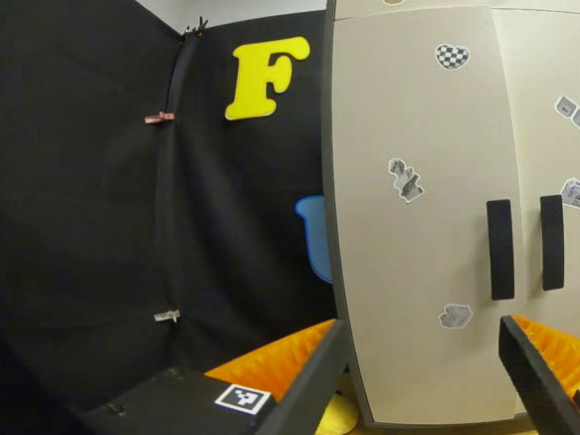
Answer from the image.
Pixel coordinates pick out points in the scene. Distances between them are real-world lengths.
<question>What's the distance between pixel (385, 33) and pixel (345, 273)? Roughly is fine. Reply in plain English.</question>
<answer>The estimated distance from pixel (345, 273) to pixel (385, 33) is 42 centimeters.</answer>
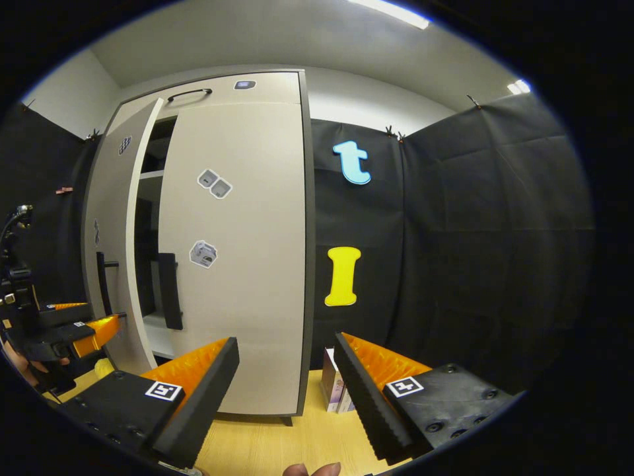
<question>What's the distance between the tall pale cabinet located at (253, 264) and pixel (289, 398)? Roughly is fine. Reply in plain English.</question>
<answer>The estimated distance from pixel (289, 398) to the tall pale cabinet located at (253, 264) is 35 centimeters.</answer>
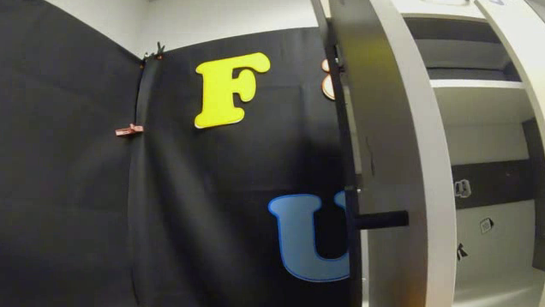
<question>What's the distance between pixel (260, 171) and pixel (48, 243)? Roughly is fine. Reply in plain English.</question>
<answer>The estimated distance from pixel (48, 243) to pixel (260, 171) is 68 centimeters.</answer>
